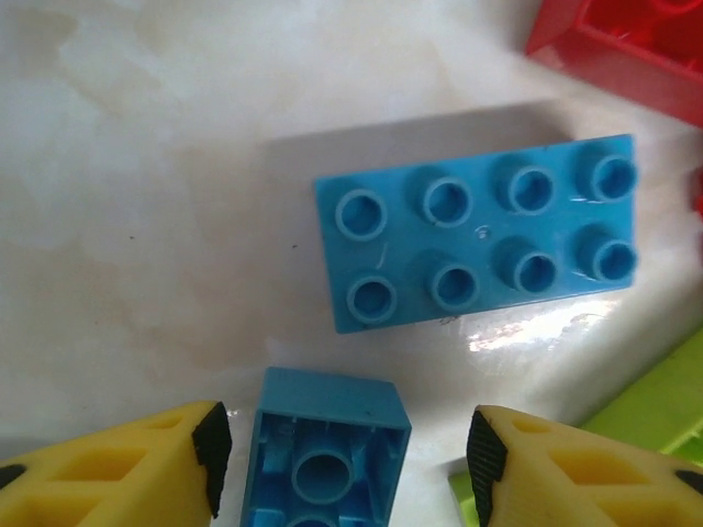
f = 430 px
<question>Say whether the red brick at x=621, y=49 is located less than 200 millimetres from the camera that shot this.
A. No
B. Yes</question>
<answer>B. Yes</answer>
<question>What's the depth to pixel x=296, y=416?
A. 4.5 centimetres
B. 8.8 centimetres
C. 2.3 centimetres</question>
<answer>B. 8.8 centimetres</answer>
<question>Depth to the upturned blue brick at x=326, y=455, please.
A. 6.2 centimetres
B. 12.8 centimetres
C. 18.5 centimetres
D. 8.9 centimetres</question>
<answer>D. 8.9 centimetres</answer>
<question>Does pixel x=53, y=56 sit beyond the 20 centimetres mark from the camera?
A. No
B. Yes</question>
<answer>A. No</answer>
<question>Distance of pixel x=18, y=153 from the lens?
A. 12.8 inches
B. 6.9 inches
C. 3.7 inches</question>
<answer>C. 3.7 inches</answer>
